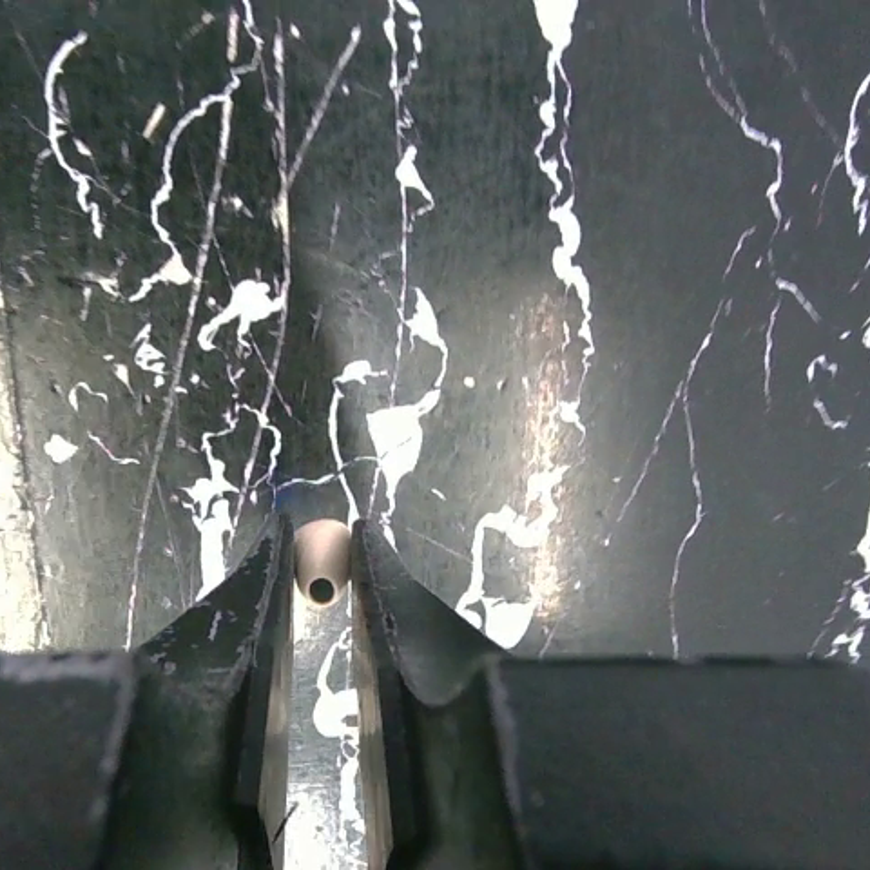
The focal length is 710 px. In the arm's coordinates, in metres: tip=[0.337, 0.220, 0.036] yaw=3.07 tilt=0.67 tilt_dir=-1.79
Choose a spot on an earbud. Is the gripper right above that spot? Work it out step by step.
Earbud: pixel (321, 539)
Going straight down, the gripper lands at: (318, 518)
Error right in the picture ≈ 0.000 m
Error up in the picture ≈ -0.003 m
Picture right, in the arm's axes = (cos(yaw), sin(yaw)) = (cos(3.07), sin(3.07)) = (-0.997, 0.072)
Picture up, in the arm's axes = (-sin(yaw), cos(yaw)) = (-0.072, -0.997)
Move = error right × picture right + error up × picture up = 0.000 × (-0.997, 0.072) + (-0.003) × (-0.072, -0.997) = (0.000, 0.003) m
New position = tip + move = (0.337, 0.220) + (0.000, 0.003) = (0.337, 0.223) m
Distance to move = √(0.000² + 0.003²) = 0.003 m
Lined up (within 0.02 m)? 0.003 < 0.02, so yes
